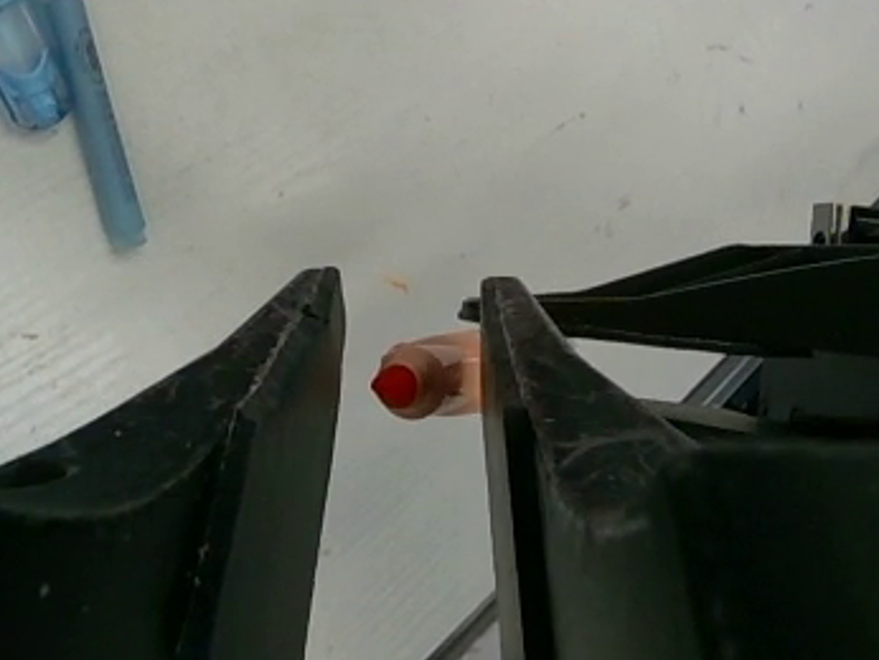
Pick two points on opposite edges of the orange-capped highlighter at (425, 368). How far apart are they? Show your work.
Physical size ≈ 1.3 cm
Edges: (425, 338), (425, 417)
Apparent size = 417 - 338 = 79 px
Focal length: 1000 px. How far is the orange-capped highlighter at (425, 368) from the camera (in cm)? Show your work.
Depth = focal length * physical size / apparent size = 1000 * 1.3 / 79 = 16.5 cm
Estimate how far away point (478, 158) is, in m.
0.415
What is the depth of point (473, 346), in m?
0.177
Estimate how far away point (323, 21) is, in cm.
37.0
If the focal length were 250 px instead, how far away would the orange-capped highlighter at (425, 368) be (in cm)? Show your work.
Depth = focal length * physical size / apparent size = 250 * 1.3 / 79 = 4.1 cm
